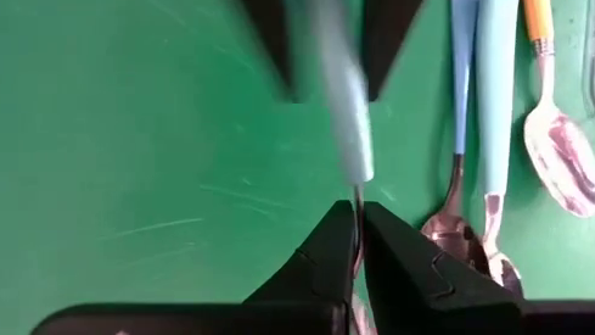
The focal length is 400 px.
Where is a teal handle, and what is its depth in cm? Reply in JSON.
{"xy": [498, 6], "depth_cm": 20.6}
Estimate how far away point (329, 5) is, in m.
0.093
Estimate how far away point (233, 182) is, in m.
0.178
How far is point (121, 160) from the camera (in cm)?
16.6
